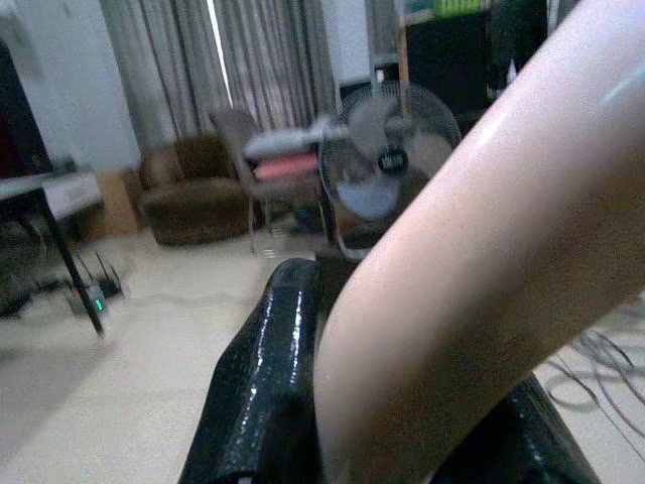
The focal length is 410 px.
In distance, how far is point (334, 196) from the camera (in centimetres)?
117.8

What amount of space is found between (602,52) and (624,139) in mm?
13

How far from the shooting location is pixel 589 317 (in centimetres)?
6.4

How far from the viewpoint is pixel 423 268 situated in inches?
2.55

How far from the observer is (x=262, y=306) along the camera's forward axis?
73 millimetres

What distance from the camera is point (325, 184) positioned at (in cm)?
117.5

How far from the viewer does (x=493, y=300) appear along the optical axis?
6.0 centimetres

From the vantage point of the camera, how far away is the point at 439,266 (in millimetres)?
63

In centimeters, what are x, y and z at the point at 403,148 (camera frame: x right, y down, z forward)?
(22.1, -24.0, 110.7)

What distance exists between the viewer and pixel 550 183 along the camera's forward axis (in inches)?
2.19

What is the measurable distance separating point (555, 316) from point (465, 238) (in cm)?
1.8

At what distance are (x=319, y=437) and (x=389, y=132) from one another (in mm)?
1105

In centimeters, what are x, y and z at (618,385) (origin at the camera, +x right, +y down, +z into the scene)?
(69.2, 34.8, 94.8)

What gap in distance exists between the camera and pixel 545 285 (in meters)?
0.059

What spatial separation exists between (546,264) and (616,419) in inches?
42.81

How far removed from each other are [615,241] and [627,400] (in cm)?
113.3

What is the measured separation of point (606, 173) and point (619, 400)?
1134 mm

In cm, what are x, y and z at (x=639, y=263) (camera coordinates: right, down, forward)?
(4.5, 0.4, 5.8)
